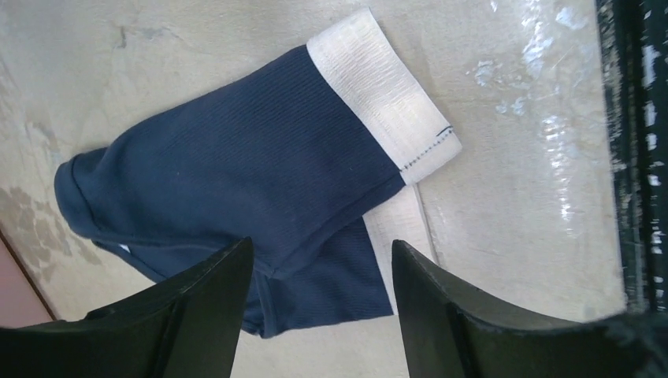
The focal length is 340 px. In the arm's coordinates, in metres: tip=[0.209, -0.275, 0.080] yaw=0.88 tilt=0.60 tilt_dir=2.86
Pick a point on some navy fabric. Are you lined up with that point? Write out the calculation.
Navy fabric: at (258, 163)
Where the gripper would land if it went straight down: (349, 207)
Offset right in the picture ≈ -0.056 m
Offset up in the picture ≈ 0.022 m
Picture right, in the arm's axes = (cos(yaw), sin(yaw)) = (cos(0.88), sin(0.88)) = (0.637, 0.771)
Picture up, in the arm's axes = (-sin(yaw), cos(yaw)) = (-0.771, 0.637)
Move = offset right × picture right + offset up × picture up = -0.056 × (0.637, 0.771) + 0.022 × (-0.771, 0.637) = (-0.053, -0.029) m
New position = tip + move = (0.209, -0.275) + (-0.053, -0.029) = (0.156, -0.304) m
Length of the move = √((-0.053)² + (-0.029)²) = 0.060 m
Lined up (within 0.02 m)? 0.060 ≥ 0.02, so no
